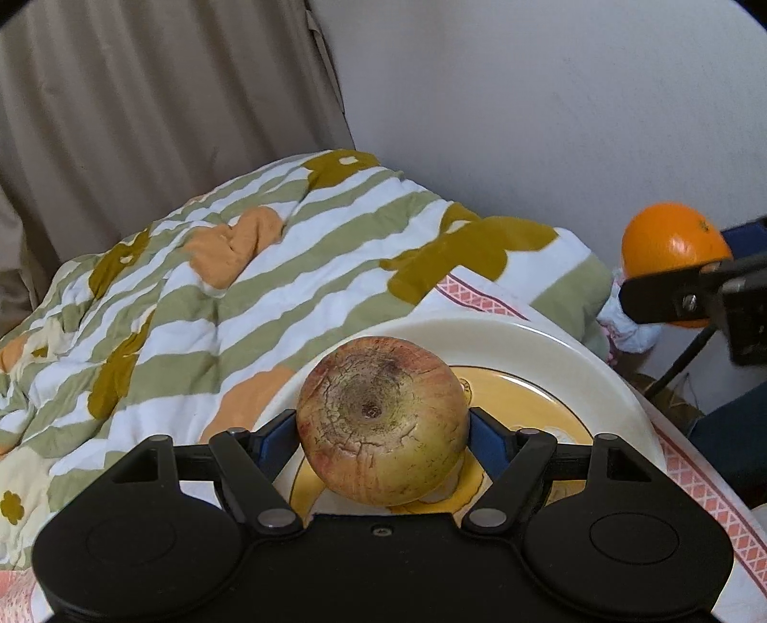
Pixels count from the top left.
If tape were laid horizontally from the left edge of the picture, which would it reach using less tape, the orange at (670, 240) or the blotchy yellow-red apple?
[A] the blotchy yellow-red apple
[B] the orange
[A] the blotchy yellow-red apple
If the orange at (670, 240)'s image x-coordinate (increasing rightward) were mistakenly reported using the blotchy yellow-red apple's, would the value be too large or too small?
[A] too large
[B] too small
[B] too small
To centre the cream plate at (551, 345) in the frame, would a left or right pan of the camera help?
[A] right
[B] left
[A] right
